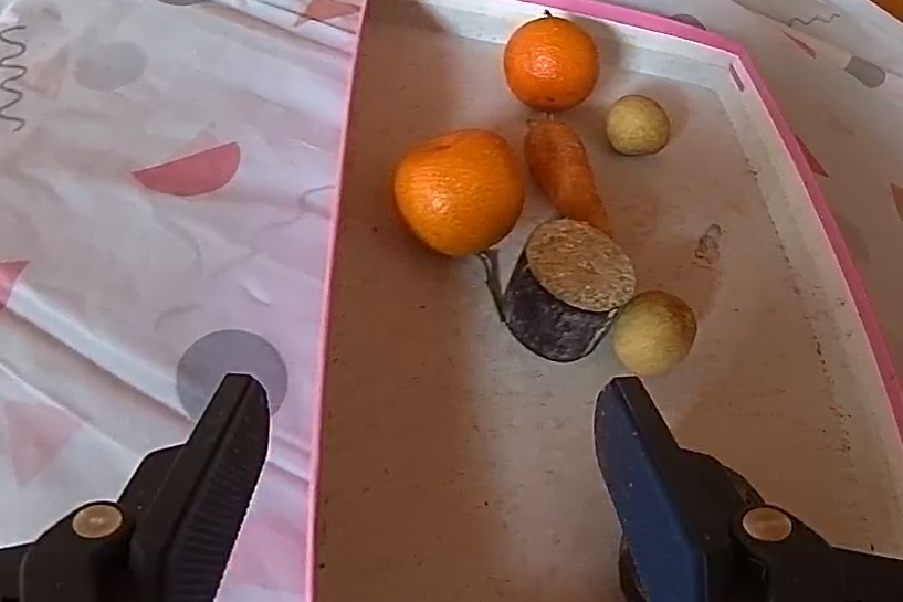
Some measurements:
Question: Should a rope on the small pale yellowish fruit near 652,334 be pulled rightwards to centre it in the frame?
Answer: no

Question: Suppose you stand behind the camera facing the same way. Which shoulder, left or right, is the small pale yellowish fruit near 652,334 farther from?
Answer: left

